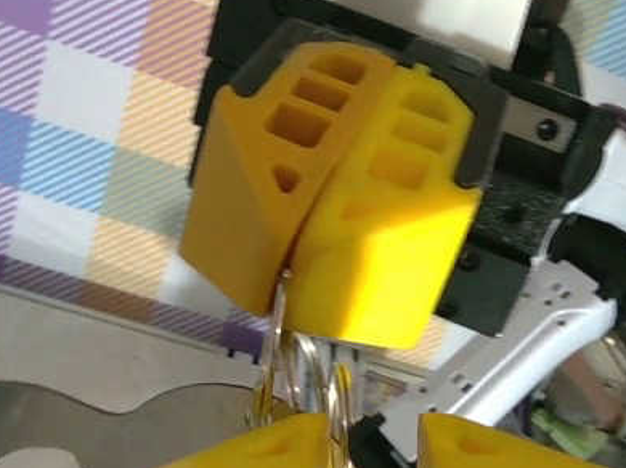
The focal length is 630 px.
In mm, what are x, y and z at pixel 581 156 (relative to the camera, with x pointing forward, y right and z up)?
(158, 70, 20)

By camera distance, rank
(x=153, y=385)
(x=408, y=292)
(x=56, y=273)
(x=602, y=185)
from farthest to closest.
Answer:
1. (x=56, y=273)
2. (x=153, y=385)
3. (x=602, y=185)
4. (x=408, y=292)

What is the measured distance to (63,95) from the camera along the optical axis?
677 millimetres

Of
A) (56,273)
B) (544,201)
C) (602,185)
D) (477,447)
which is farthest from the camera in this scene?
(56,273)

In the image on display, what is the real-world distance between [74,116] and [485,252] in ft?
2.026

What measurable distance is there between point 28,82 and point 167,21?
163 mm

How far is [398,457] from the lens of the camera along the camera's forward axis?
1.463 ft

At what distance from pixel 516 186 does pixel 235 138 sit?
8.4 cm

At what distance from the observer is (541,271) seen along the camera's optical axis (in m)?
0.475

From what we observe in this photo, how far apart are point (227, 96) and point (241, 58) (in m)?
0.054

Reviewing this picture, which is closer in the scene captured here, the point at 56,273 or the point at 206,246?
the point at 206,246

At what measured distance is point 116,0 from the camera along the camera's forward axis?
24.88 inches

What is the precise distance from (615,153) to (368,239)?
303mm

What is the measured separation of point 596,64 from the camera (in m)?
0.638

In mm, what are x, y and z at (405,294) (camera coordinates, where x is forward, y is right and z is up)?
(103, 15, -10)

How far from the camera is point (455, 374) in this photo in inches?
18.13

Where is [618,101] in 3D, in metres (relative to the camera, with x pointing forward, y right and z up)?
(0.654, 0.333, 0.144)

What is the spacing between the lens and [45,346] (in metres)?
0.643

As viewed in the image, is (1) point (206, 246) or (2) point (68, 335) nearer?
(1) point (206, 246)

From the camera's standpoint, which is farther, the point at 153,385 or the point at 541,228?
the point at 153,385

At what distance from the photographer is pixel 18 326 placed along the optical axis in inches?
25.80

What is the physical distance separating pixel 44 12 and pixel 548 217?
2.036 feet

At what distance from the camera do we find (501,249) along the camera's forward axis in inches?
6.42
